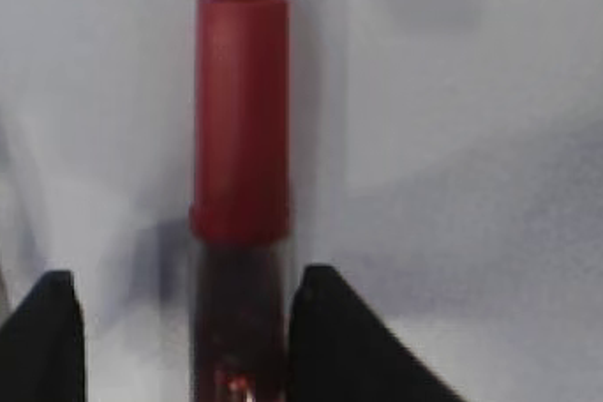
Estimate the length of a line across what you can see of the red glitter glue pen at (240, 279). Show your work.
Actual size ~ 1.2 cm
Opposite edges: (196, 279), (284, 279)
Apparent size = 284 - 196 = 88 px
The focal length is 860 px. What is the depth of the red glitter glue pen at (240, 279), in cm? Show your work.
Depth = focal length * actual size / apparent size = 860 * 1.2 / 88 = 11.7 cm
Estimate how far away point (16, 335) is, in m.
0.097
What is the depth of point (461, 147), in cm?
12.0
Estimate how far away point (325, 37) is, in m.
0.118
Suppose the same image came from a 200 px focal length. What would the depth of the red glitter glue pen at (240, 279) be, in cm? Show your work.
Depth = focal length * actual size / apparent size = 200 * 1.2 / 88 = 2.7 cm
